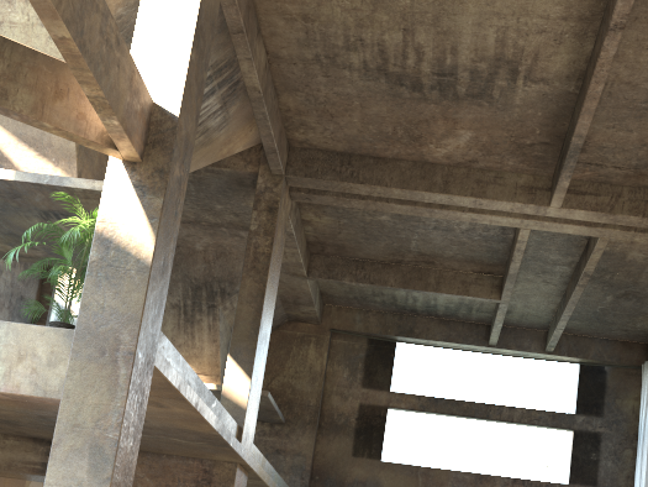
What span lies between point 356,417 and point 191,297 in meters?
5.72

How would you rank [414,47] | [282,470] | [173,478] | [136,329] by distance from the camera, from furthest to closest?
[282,470], [173,478], [414,47], [136,329]

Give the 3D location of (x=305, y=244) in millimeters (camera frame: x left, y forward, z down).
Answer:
(380, 23185, 34)

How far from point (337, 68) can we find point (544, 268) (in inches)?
331

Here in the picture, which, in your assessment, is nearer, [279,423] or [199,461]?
[199,461]

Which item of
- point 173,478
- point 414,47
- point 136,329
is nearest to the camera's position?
point 136,329

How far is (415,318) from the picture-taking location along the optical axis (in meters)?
27.3

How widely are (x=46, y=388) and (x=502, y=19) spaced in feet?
24.8

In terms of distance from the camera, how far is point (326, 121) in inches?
706

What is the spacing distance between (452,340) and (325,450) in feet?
13.8

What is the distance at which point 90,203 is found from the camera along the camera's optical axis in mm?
13733

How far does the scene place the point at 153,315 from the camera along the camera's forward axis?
1086cm

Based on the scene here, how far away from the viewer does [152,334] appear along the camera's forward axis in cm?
1087

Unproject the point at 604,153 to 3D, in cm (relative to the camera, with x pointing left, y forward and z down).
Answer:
(-448, 1741, -143)

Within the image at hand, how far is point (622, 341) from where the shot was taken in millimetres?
26692

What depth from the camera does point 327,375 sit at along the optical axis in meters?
27.3

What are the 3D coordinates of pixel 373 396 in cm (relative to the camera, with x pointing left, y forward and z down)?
(-123, 2703, 382)

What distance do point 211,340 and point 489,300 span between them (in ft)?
20.3

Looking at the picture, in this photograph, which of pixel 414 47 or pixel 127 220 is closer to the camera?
pixel 127 220

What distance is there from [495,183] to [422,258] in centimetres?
503

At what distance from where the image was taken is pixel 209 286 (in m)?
23.6

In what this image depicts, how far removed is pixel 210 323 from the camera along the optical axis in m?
24.0
